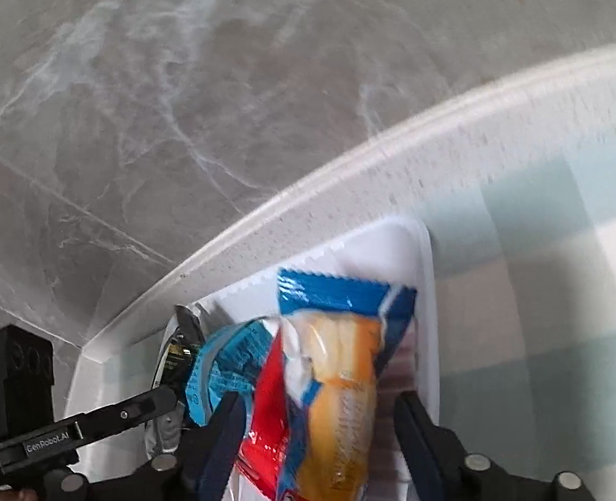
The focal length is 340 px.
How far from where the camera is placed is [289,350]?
12.5cm

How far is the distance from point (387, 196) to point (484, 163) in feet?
0.192

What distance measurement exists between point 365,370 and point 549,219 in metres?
0.117

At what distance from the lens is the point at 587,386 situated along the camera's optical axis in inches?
3.44

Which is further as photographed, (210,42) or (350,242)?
(350,242)

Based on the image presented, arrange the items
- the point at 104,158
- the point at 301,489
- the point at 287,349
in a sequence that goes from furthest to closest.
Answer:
the point at 104,158 → the point at 287,349 → the point at 301,489

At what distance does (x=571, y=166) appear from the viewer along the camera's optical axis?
13.1cm

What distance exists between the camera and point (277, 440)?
127 millimetres

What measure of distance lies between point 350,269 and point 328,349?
0.287ft

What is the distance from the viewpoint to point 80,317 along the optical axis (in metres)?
0.416

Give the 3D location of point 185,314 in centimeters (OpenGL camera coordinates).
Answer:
(-9.3, -4.6, -23.9)

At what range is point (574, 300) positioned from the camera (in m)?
0.108

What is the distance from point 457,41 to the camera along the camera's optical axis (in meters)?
0.122

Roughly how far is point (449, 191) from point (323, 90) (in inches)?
3.47

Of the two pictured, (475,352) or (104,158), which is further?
(104,158)

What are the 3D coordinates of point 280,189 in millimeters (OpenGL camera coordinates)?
(-17, 40, -214)

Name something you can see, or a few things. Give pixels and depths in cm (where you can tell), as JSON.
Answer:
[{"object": "blue roll-cake packet", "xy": [338, 409], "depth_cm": 9.7}, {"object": "checked cloth", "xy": [615, 316]}]

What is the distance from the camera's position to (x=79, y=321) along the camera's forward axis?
1.416 feet
